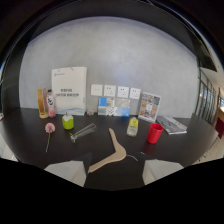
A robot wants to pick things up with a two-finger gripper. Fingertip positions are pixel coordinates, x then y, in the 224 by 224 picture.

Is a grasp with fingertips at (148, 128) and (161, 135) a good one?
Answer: Yes

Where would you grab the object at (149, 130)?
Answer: [[147, 128], [162, 134]]

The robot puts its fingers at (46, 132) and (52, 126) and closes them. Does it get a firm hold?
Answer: Yes

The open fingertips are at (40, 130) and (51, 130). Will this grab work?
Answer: No

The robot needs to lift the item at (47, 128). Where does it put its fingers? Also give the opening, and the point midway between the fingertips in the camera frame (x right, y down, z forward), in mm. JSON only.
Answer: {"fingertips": [[44, 131], [55, 126]], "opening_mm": 76, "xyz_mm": [-351, 93, 395]}

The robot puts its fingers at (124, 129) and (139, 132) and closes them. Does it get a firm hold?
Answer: Yes

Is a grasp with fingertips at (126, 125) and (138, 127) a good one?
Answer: Yes

